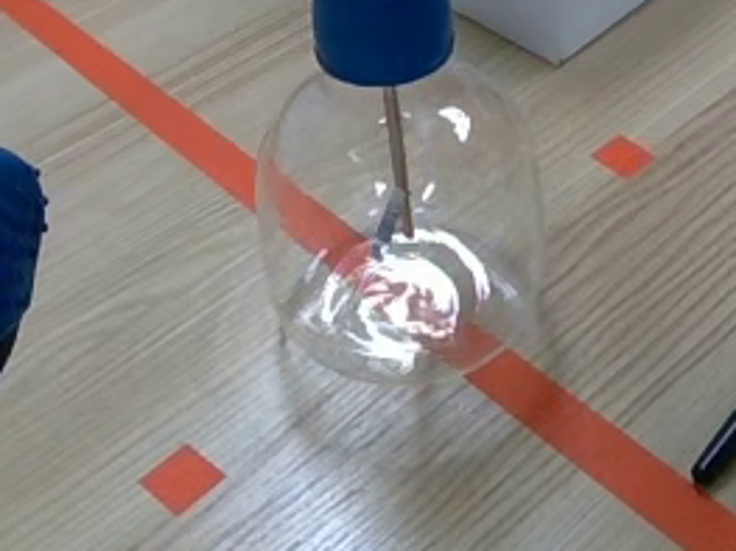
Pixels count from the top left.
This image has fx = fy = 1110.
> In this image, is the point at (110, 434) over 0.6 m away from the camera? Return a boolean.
False
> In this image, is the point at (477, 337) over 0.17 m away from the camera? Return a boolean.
True
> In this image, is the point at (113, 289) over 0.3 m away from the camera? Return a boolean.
True
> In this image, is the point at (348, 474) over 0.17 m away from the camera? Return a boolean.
True
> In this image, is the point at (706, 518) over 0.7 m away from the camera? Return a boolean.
False
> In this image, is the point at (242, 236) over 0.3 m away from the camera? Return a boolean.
True
